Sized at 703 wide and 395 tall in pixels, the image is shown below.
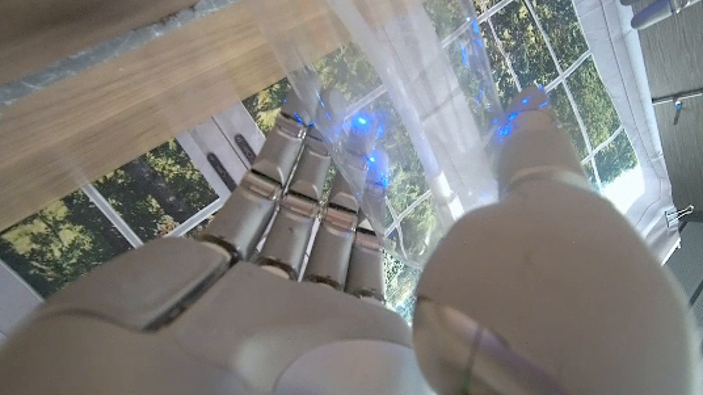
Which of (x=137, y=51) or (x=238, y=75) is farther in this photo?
(x=238, y=75)

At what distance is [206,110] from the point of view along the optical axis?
0.375m

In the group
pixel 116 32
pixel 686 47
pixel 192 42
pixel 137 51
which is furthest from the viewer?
pixel 686 47

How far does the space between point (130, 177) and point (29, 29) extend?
1.009 feet

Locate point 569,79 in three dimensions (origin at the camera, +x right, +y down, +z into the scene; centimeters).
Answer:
(50.5, -25.1, 67.9)

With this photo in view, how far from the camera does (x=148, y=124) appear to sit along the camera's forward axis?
0.995 feet

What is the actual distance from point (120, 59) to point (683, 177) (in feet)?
7.824

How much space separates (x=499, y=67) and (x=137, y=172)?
66.0 cm

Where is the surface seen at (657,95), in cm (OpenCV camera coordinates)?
(155.3, -47.6, 147.4)

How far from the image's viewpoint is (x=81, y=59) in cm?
16.2

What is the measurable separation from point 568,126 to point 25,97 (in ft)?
2.818

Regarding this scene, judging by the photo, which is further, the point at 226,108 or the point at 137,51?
the point at 226,108

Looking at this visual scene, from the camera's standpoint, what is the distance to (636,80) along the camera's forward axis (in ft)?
2.439

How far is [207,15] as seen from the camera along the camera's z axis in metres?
0.191

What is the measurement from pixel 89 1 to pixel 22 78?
0.056 meters

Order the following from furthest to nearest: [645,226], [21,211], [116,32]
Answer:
[645,226] → [21,211] → [116,32]

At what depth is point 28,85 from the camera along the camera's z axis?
0.157 metres

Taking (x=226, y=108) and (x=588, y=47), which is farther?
(x=588, y=47)

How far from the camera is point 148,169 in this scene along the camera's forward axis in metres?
0.397

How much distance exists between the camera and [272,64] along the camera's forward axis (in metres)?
0.361

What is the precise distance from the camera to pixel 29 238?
357 millimetres

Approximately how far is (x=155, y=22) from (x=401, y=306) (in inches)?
19.86

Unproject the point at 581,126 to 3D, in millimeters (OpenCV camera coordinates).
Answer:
(548, -154, 693)
